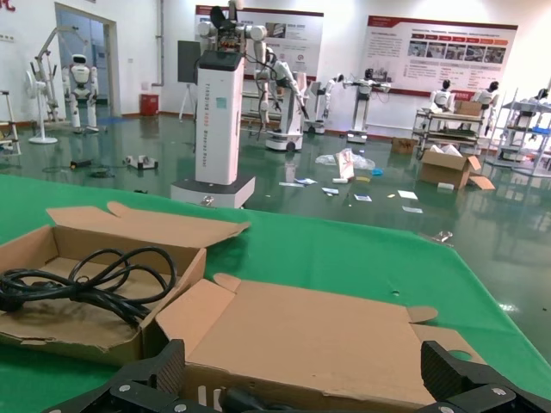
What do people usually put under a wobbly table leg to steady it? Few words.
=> A folded piece of paper
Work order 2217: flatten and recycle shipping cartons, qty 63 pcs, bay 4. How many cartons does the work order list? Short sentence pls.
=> The work order lists 63 cartons.
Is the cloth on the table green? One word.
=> Yes
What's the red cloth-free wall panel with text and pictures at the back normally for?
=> It's a display board for presenting information to people in the room.
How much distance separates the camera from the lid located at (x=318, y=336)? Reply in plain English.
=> The lid located at (x=318, y=336) has a depth from the camera of 36.7 centimetres.
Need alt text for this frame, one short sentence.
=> Open cardboard boxes on a covered table in a robotics lab, with several robots in the background.
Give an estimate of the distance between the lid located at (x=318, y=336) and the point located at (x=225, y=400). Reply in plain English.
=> distance from the lid located at (x=318, y=336) to the point located at (x=225, y=400) is roughly 13.9 centimetres
